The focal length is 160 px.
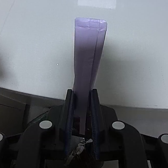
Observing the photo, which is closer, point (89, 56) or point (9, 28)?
point (89, 56)

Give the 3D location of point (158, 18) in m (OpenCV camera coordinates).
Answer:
(0.138, -0.114, 0.251)

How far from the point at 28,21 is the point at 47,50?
0.073 meters

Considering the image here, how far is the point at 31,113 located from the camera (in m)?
1.016

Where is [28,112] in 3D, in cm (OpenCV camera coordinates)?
(-36.8, 20.0, 101.7)

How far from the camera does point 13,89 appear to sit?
9.00 inches

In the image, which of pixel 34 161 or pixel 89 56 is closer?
pixel 34 161

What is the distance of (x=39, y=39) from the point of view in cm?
24.7

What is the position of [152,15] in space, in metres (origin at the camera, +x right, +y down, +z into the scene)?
(0.127, -0.121, 0.253)

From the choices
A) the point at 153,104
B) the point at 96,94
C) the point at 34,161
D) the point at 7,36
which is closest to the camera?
the point at 34,161

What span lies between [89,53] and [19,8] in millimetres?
231

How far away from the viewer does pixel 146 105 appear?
217mm

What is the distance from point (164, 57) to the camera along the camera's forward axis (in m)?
0.233

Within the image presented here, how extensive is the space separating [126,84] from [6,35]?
0.722ft

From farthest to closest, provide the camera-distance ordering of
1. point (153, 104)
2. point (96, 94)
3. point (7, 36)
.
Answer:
point (7, 36)
point (153, 104)
point (96, 94)

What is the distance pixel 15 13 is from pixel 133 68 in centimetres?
23.6

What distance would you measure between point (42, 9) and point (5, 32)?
0.082 metres

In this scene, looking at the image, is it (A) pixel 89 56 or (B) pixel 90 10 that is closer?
(A) pixel 89 56

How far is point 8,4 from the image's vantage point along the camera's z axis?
0.271 metres

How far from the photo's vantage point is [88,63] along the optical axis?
11.9cm

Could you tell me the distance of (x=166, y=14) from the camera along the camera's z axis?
253 millimetres

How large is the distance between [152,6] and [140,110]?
19.4 cm

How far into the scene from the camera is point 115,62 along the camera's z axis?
23.4 centimetres
